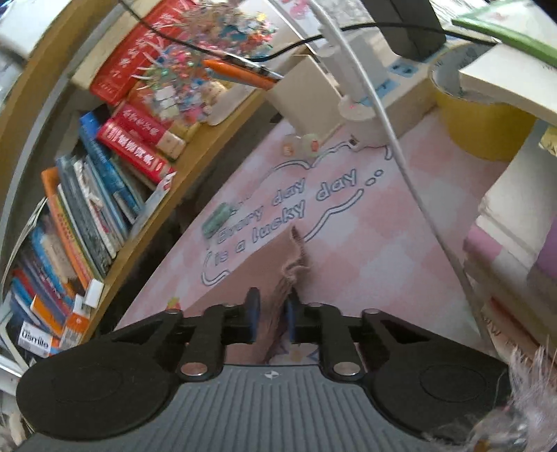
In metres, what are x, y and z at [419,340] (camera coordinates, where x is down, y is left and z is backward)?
(0.034, -0.046, -0.066)

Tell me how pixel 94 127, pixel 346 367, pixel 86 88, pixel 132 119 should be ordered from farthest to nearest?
1. pixel 132 119
2. pixel 94 127
3. pixel 86 88
4. pixel 346 367

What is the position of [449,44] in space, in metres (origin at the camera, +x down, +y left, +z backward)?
(-0.147, -0.141, -0.125)

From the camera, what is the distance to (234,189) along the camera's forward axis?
0.983 feet

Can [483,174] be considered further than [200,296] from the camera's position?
No

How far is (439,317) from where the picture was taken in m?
0.10

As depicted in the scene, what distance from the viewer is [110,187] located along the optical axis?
0.37 meters

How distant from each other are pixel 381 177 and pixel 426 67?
9.6 centimetres

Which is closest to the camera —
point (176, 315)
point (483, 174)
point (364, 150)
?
point (176, 315)

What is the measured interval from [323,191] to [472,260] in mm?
149

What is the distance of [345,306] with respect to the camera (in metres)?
0.14

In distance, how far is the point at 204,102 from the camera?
33.6 cm

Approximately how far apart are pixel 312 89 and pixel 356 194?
10.2 centimetres

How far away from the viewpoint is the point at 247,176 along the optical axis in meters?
0.29

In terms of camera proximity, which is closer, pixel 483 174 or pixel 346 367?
pixel 346 367

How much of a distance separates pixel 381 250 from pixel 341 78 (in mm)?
122

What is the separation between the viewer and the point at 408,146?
0.16 metres

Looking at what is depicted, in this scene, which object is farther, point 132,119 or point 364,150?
point 132,119

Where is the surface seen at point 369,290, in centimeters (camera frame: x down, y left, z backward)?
(3.3, -5.5, -13.5)

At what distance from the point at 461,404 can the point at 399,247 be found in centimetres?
10.9

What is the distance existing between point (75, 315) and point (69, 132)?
13.63 inches

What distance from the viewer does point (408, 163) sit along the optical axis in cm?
15.4

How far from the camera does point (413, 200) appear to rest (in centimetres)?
14.0
